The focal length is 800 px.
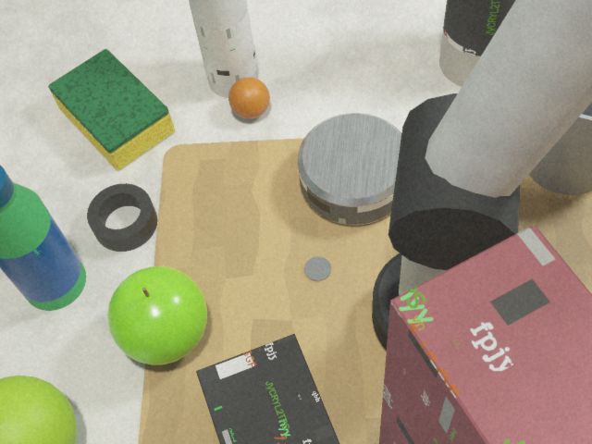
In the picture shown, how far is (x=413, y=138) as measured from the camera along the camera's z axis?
16.13 inches

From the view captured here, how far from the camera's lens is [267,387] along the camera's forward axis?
1.513 feet

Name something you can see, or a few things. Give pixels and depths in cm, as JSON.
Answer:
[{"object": "ball", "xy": [249, 98], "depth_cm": 63.7}]

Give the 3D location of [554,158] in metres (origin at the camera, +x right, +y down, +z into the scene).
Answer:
(0.186, -0.046, 0.576)

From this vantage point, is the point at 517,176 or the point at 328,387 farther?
the point at 328,387

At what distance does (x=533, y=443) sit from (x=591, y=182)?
15.94 inches

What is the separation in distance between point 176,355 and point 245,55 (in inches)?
9.94

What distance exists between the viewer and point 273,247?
0.599m

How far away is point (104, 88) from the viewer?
65.1cm

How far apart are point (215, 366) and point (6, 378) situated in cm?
13.9

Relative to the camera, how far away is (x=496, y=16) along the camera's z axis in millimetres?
592

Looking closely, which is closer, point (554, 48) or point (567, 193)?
point (554, 48)

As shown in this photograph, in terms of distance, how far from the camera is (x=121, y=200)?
0.620 meters

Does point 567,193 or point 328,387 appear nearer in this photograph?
point 328,387

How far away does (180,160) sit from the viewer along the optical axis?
2.117ft

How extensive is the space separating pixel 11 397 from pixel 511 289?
0.344 metres

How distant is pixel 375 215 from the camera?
59.2cm

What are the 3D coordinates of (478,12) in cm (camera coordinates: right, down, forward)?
(13.5, -15.5, 59.2)
